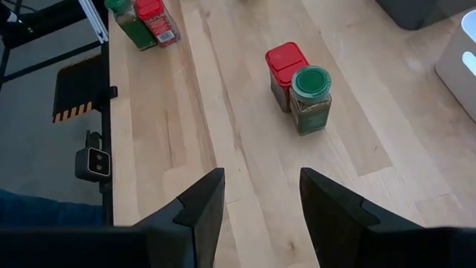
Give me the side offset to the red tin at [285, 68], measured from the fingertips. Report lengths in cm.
right: 5 cm
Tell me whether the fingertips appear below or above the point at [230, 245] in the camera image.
above
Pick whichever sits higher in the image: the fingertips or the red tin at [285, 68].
the red tin at [285, 68]
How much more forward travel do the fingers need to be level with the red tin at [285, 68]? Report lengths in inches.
9 in
